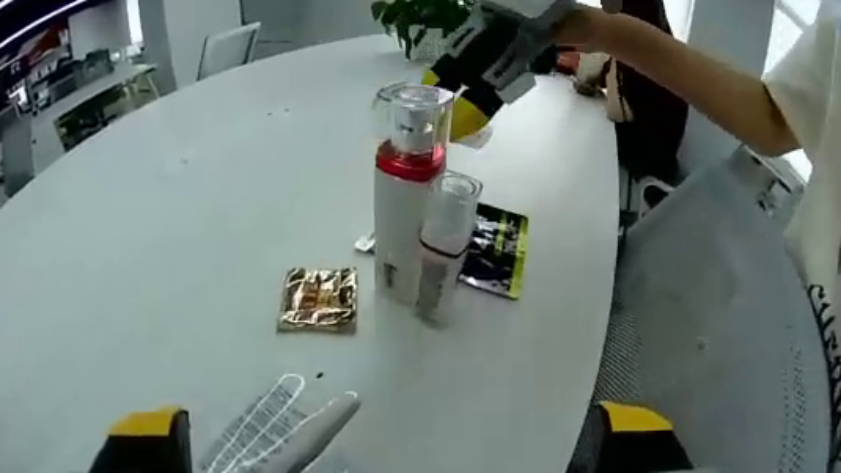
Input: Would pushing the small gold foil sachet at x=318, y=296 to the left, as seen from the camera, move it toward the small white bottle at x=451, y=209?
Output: no
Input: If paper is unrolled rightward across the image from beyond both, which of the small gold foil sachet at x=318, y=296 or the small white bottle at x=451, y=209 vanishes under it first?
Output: the small gold foil sachet
